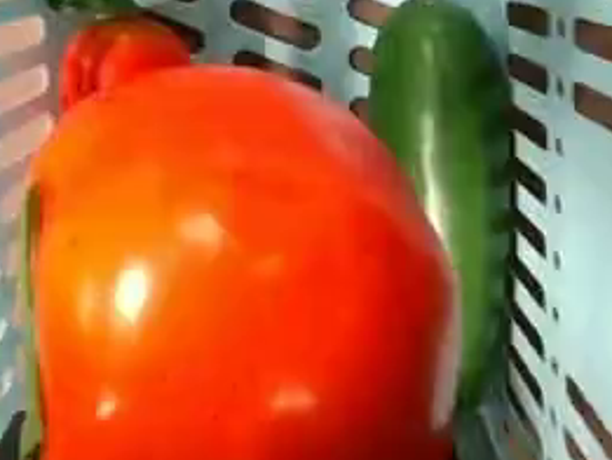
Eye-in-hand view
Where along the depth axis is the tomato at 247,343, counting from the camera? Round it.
Its depth is about 5 inches.

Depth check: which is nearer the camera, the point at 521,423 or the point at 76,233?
The point at 76,233 is in front.

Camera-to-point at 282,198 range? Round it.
Roughly 5 inches.

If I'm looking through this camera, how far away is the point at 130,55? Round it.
11 inches, roughly.

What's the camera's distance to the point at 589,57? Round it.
The depth is 9 inches.

